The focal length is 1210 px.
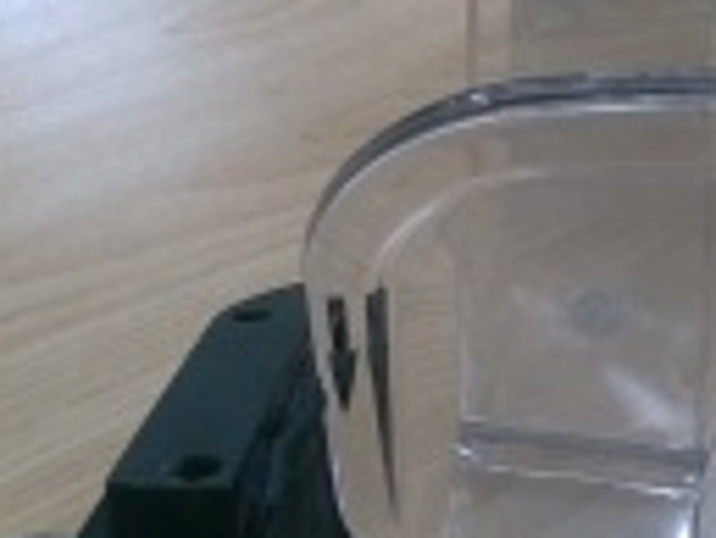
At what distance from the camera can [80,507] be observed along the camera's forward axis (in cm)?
22.4

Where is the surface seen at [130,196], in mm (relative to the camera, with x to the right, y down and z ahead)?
(-49, -15, 281)

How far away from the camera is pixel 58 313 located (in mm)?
258

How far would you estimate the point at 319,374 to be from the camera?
0.312 feet

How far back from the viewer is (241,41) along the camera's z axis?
12.50 inches

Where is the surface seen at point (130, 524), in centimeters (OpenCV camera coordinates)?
(-1.4, 1.7, 7.9)

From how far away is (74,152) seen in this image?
0.29 metres

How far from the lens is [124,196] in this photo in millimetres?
281

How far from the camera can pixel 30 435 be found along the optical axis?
0.24 m

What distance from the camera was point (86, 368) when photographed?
0.25 meters

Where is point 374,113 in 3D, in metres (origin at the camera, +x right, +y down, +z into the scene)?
(0.005, -0.036, 0.294)

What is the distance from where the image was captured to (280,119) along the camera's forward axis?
0.29 metres
